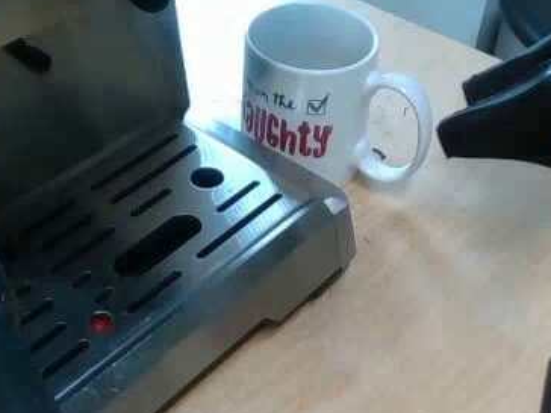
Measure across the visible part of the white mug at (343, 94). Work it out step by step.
True span ≈ 10.8 cm
Edge pixels: (245, 90), (427, 99)
Span in pixels = √((427 - 245)² + (99 - 90)²) = 182 px
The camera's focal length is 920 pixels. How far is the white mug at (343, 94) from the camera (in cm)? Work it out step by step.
Depth = focal length · true span / span in pixels = 920 · 10.8 / 182 = 54.6 cm
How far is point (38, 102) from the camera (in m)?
0.45
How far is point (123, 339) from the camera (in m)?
0.41
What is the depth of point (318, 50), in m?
0.59
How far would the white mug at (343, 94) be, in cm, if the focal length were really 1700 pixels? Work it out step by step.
Depth = focal length · true span / span in pixels = 1700 · 10.8 / 182 = 100.9 cm
